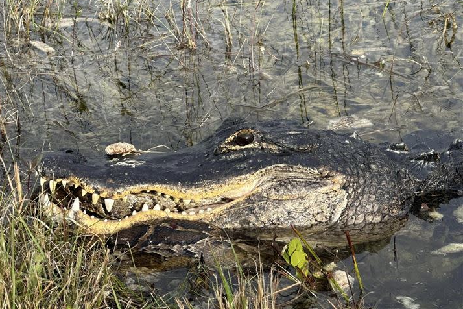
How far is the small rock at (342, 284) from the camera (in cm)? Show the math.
Edges: (340, 269), (340, 294)
True span ≈ 14.8 cm
Span in the image = 294 − 269 = 25 px
Focal length ≈ 670 px
Depth = focal length × true span ÷ span in the image = 670 × 14.8 ÷ 25 = 396.6 cm
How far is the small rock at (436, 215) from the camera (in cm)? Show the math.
Edges: (428, 215), (443, 215)
True span ≈ 10.8 cm
Span in the image = 443 − 428 = 15 px
Depth = focal length × true span ÷ span in the image = 670 × 10.8 ÷ 15 = 482.4 cm
